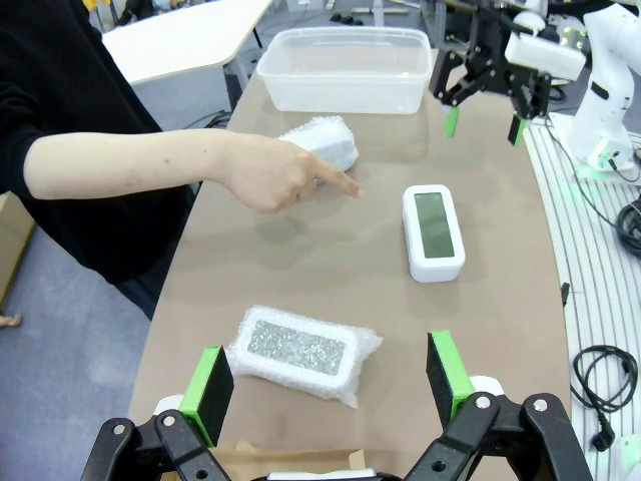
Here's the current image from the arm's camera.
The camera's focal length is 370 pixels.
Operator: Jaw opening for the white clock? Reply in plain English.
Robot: To fit around the white clock, the fingers should spread 7.5 centimetres.
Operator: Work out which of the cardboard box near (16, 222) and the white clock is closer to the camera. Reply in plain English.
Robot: Comparing how far the cardboard box near (16, 222) and the white clock are from the camera, the nearer is the white clock.
